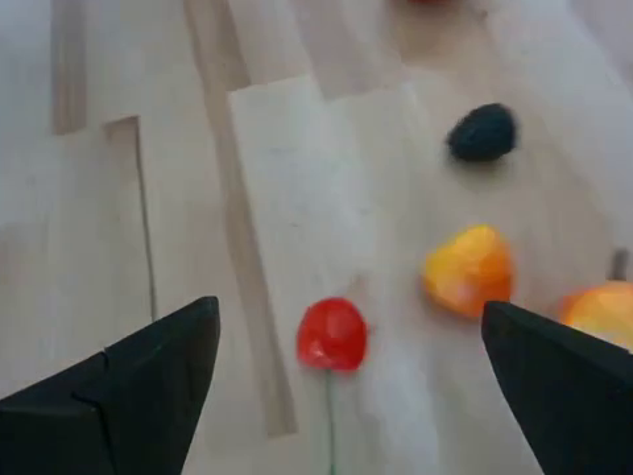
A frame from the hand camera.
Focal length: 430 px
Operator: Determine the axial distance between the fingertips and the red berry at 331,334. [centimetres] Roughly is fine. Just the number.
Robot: 2
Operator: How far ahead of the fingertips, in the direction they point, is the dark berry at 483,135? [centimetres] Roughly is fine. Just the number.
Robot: 7
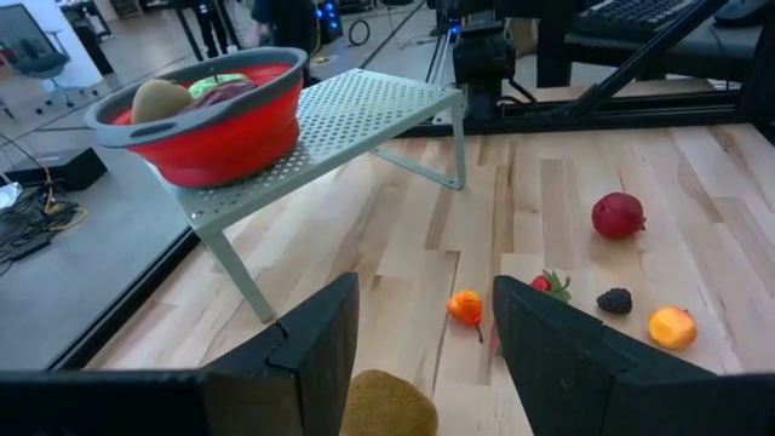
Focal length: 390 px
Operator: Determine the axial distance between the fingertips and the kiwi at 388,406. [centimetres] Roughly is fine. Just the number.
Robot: 11
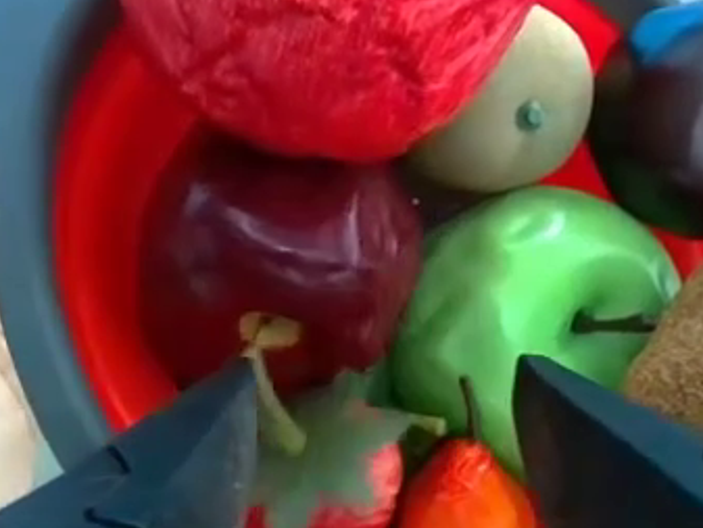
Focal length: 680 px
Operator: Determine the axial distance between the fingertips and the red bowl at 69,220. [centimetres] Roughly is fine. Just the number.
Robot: 3
